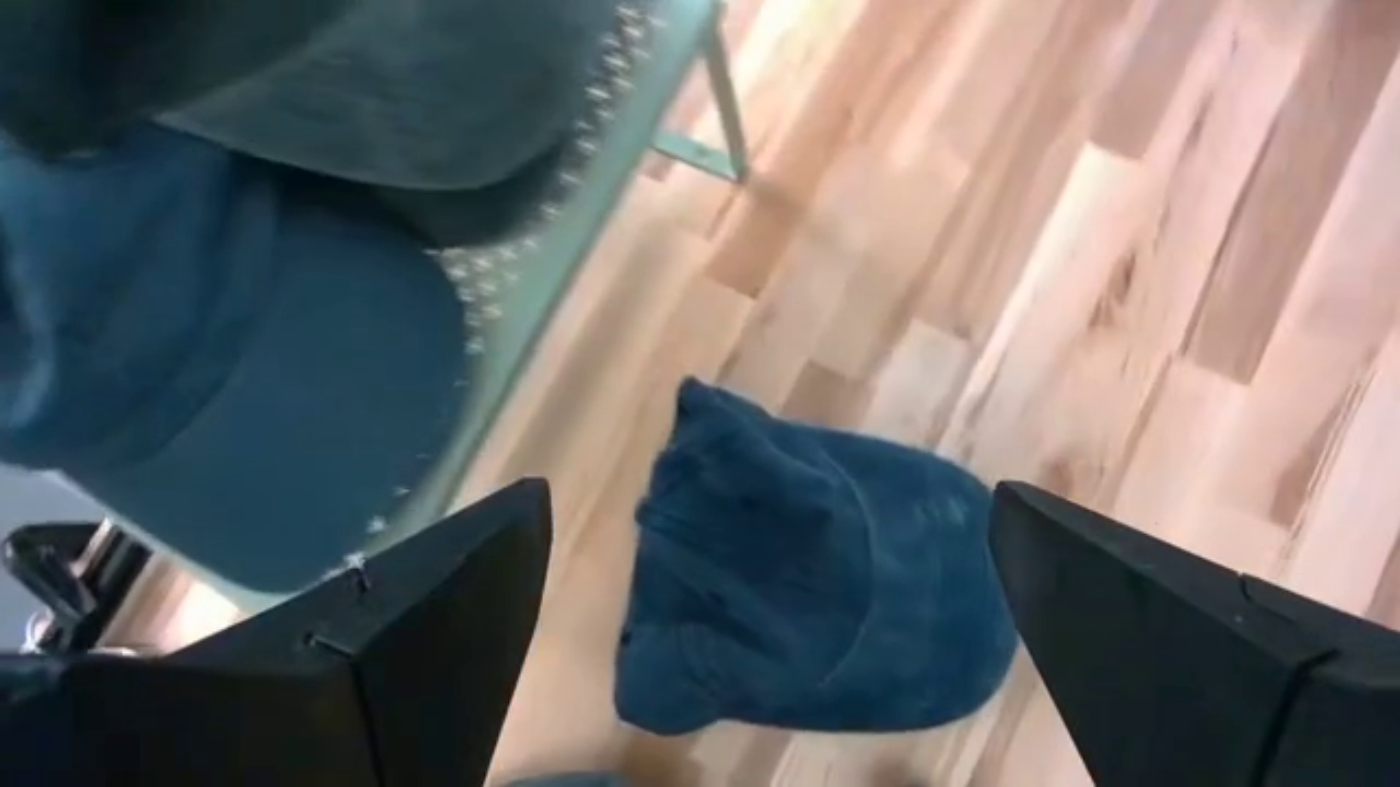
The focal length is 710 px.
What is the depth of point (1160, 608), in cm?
7.0
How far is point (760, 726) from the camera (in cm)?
38.5
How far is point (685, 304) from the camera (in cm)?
43.9
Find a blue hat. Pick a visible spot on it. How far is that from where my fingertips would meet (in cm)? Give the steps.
Where the fingertips would meet: at (770, 523), depth ≈ 11.0 cm
Blue hat: at (821, 573), depth ≈ 35.5 cm
Forward = object depth − fingertip depth = 35.5 − 11.0 = 24.5 cm
Right of the fingertips ≈ 4.8 cm
Down from the fingertips ≈ 6.9 cm
Total distance = √(forward² + right² + down²) = √(24.5² + 4.8² + 6.9²) = 25.9 cm
